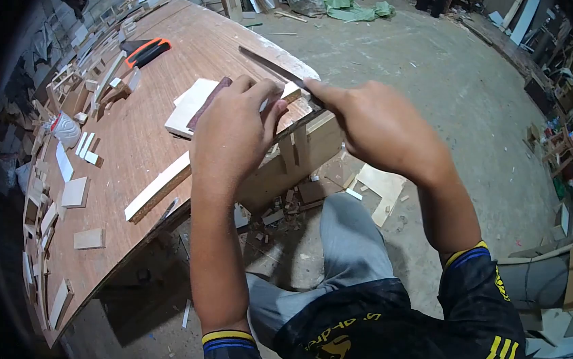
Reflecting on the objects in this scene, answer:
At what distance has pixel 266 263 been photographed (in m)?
0.900

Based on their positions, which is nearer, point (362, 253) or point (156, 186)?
point (156, 186)

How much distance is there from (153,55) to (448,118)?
1674mm

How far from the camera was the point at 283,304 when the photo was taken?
1.795ft

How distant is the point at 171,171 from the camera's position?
22.3 cm

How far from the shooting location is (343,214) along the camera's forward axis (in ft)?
2.021

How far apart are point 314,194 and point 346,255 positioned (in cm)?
45.2

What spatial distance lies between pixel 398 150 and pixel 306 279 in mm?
845

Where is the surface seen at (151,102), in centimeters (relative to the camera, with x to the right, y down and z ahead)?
(-25.6, -14.1, 31.0)

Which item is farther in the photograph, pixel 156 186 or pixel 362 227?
pixel 362 227

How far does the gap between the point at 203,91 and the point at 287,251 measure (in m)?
0.805

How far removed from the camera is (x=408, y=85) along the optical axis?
49.47 inches

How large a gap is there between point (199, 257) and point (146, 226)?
8.6cm

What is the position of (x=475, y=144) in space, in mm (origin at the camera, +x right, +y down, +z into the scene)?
(1344, -256, 1029)

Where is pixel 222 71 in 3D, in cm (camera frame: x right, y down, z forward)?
(-11.2, -18.1, 31.1)

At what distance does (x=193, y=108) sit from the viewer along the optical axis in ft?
0.809

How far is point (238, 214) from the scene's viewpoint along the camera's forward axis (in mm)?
942

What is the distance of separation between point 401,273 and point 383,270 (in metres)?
0.447

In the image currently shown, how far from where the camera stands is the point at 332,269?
571 millimetres

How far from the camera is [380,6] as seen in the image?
1.645m
